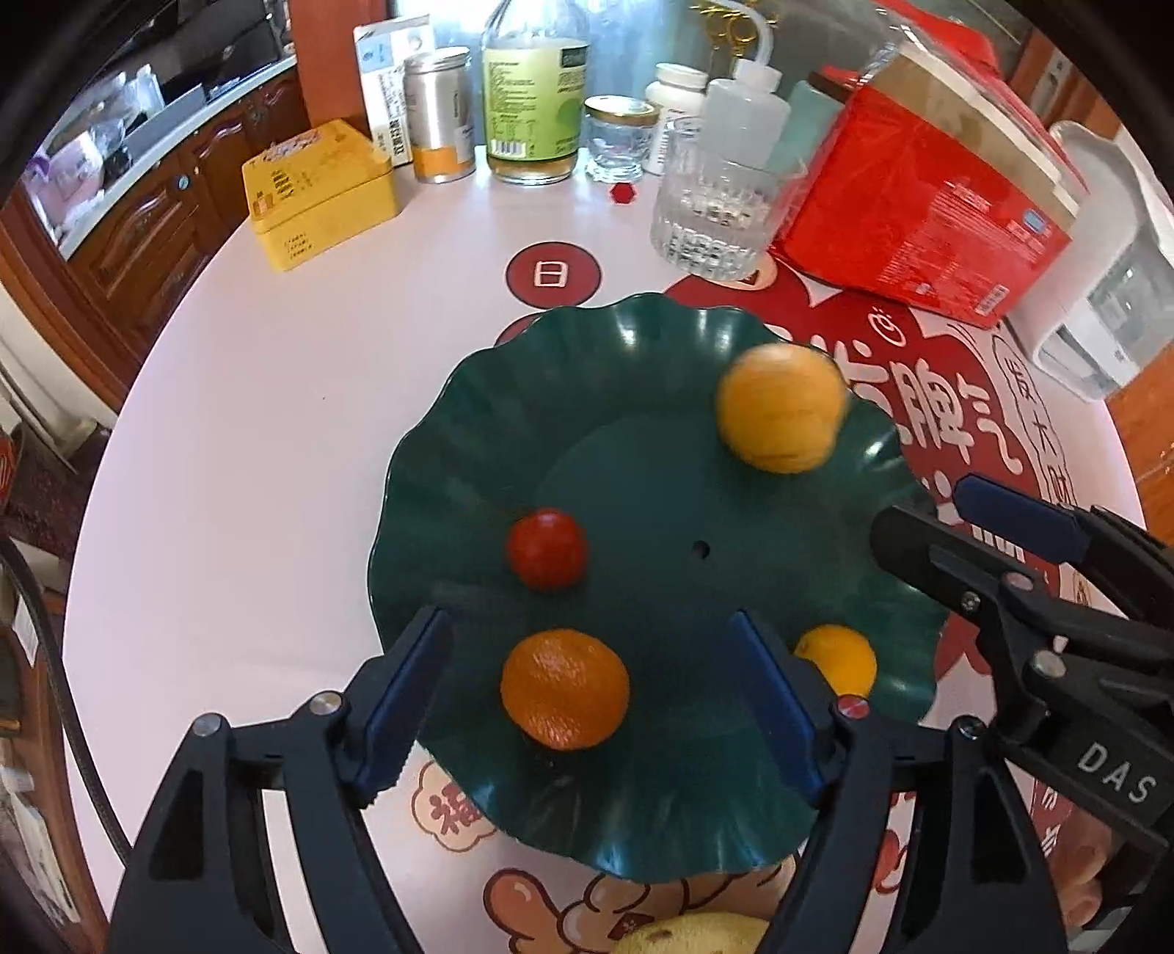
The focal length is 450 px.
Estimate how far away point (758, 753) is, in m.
0.14
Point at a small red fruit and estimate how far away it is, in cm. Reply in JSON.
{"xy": [544, 548], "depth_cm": 14.9}
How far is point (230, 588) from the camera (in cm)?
15.6
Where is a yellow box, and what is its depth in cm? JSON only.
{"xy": [320, 187], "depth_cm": 20.4}
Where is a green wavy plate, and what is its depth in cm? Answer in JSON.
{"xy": [588, 415], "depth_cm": 19.0}
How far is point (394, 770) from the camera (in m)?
0.07
